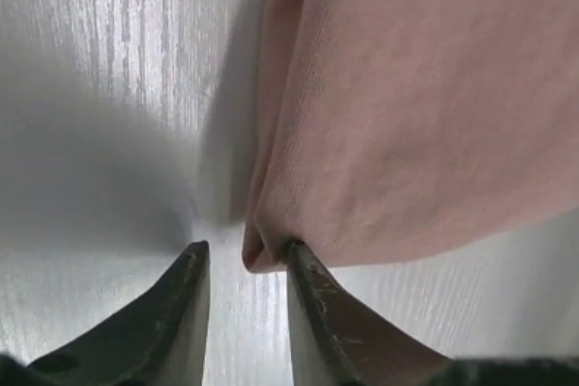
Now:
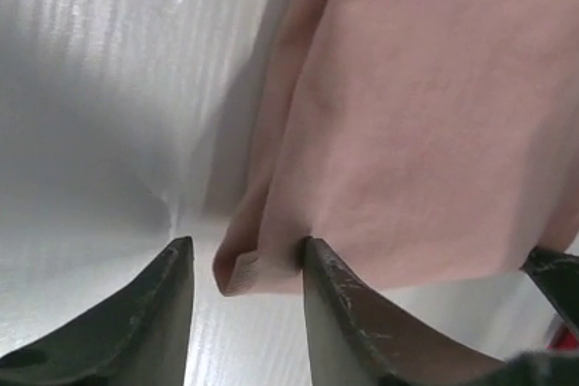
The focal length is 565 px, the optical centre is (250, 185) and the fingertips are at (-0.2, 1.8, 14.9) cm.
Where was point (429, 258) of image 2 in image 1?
[482, 211]
